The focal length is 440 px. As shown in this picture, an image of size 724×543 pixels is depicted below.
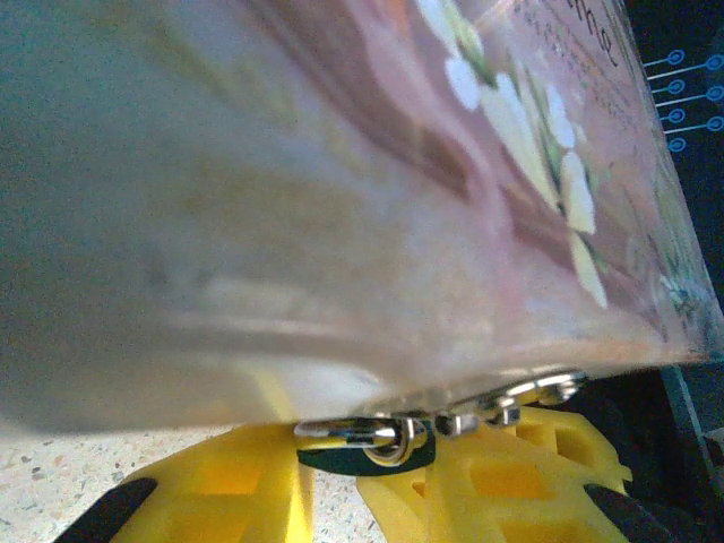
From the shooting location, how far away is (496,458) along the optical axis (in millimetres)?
70

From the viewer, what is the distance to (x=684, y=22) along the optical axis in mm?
550

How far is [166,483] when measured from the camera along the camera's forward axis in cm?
6.2

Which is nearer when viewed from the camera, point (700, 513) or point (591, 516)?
point (591, 516)

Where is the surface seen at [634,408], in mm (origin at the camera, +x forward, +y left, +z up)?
(134, -83, -42)

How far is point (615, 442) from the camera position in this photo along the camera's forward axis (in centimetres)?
12.4

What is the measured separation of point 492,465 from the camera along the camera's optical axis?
0.070 meters

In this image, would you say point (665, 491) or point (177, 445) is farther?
point (177, 445)

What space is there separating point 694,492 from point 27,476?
0.599 ft

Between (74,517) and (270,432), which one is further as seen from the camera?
(74,517)

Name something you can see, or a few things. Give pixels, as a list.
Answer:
- padlock [360, 458]
- shiny metal rings [498, 405]

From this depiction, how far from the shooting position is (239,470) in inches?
2.78

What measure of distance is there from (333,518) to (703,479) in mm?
148

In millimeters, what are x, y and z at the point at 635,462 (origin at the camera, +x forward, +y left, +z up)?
(121, -76, -53)

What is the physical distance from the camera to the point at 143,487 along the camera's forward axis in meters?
0.061

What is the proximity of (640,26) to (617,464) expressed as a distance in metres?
0.667

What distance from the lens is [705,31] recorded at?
1.765 feet

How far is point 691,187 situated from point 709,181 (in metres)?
0.019
